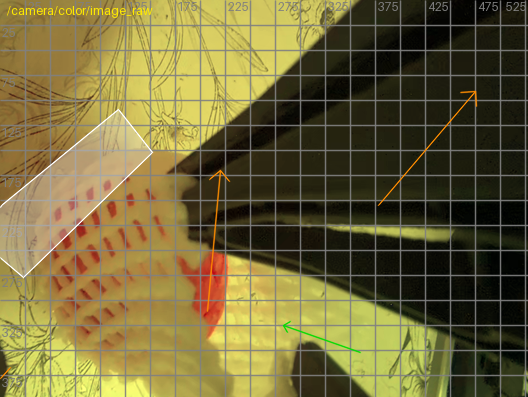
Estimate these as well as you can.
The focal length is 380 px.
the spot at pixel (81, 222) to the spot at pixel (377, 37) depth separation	3.3 cm
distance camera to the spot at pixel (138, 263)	9.5 cm
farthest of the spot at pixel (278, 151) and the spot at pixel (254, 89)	the spot at pixel (254, 89)
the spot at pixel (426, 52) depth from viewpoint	6.9 cm
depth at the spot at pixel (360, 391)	8.8 cm
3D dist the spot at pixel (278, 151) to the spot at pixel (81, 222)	6.3 cm
